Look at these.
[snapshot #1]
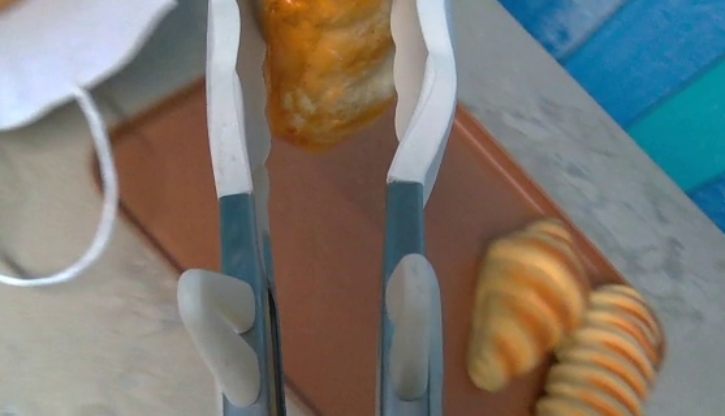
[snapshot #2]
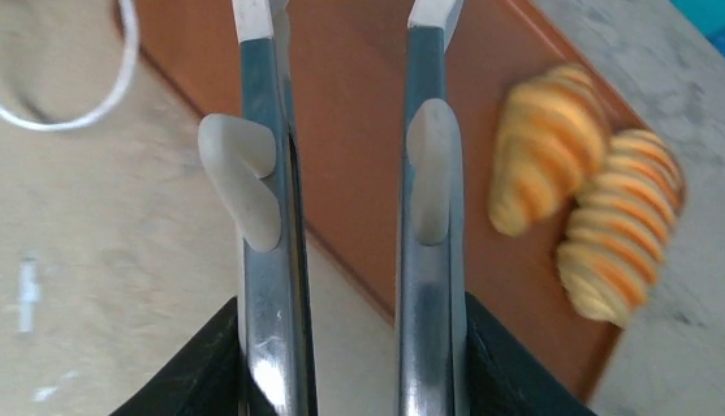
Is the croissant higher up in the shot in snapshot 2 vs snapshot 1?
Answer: yes
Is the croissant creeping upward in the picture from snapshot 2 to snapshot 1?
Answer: no
